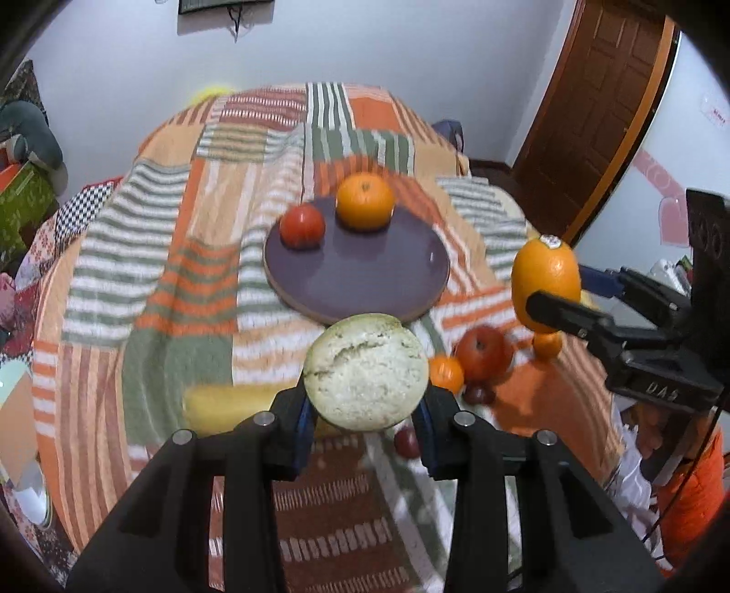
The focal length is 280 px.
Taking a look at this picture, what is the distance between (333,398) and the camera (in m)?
0.082

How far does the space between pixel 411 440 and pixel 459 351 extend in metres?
0.082

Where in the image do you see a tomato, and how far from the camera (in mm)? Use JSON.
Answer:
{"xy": [301, 225], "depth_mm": 267}

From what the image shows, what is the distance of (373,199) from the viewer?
290 millimetres

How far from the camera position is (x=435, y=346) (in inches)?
9.42

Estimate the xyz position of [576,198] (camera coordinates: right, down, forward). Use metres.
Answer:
(1.466, -0.666, 1.465)

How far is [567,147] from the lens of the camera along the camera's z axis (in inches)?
54.76

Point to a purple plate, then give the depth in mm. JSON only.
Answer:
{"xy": [360, 283], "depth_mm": 273}

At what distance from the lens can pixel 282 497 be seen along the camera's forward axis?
0.144 meters

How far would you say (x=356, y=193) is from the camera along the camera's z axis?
0.290 metres

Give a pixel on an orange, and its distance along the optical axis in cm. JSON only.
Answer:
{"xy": [365, 200], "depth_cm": 28.8}

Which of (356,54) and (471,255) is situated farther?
(356,54)

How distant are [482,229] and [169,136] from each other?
535mm

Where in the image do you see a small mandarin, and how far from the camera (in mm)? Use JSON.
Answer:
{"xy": [446, 373], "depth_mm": 197}

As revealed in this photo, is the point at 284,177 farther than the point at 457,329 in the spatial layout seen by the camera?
Yes

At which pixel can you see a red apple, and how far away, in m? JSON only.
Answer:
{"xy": [483, 353], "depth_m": 0.200}

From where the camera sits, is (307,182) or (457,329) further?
(307,182)

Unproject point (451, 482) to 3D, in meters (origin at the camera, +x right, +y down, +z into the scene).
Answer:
(0.060, 0.131, 0.157)

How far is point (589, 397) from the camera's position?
0.721ft

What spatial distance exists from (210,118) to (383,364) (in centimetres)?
54.2

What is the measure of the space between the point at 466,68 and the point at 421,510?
188.4 centimetres

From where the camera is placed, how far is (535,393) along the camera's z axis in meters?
0.216
